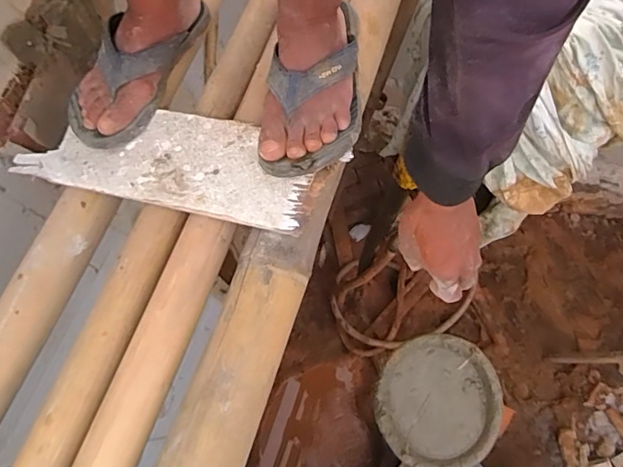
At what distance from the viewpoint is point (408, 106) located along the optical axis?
0.96 meters

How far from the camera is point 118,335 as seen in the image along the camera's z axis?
511 millimetres

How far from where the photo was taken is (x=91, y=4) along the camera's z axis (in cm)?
75.5

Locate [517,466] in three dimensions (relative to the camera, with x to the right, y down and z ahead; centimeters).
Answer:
(105.0, 118.1, 243.2)

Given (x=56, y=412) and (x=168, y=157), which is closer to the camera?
(x=56, y=412)

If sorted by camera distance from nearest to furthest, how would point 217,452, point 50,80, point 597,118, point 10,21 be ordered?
point 217,452 < point 10,21 < point 50,80 < point 597,118

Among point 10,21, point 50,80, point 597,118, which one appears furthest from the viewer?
point 597,118

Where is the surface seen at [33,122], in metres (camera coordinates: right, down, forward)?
(-0.392, -0.159, 0.701)

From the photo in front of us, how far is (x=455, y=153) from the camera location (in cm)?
33.3

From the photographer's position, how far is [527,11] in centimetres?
23.2

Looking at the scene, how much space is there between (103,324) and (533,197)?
0.92 metres

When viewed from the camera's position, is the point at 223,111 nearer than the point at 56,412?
No

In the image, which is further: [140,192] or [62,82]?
[62,82]

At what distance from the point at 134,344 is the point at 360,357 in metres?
2.40

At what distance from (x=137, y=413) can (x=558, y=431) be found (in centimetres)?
260.1

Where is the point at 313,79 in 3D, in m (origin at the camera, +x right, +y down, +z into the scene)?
(0.003, -0.167, 0.507)

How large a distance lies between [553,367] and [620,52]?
2.20 meters

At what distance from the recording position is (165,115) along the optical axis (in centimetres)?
58.7

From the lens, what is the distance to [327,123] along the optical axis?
1.689ft

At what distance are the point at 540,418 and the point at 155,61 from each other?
2.67 meters

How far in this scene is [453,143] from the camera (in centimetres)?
32.7

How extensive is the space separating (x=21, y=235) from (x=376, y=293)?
7.235 feet

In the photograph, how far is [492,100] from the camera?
28.3 cm
